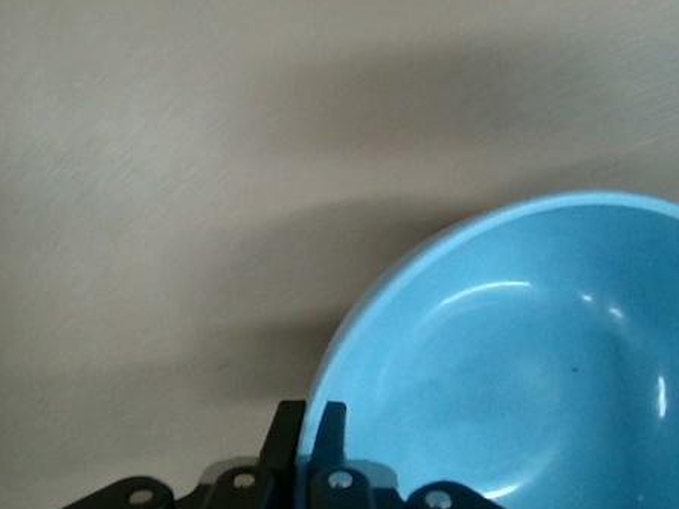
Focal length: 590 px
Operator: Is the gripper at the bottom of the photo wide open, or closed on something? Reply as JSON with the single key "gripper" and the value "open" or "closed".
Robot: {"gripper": "closed"}
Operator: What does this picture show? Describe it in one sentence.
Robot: A black gripper has its fingers at the rim of a shiny blue bowl, against a plain greyish-beige surface with soft shadows.
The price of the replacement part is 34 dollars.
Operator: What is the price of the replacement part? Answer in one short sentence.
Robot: The replacement part costs 34 dollars.
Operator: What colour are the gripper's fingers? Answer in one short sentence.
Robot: The gripper's fingers are black.
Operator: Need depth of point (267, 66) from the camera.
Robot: 18.3 cm
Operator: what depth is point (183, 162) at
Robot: 18.7 cm
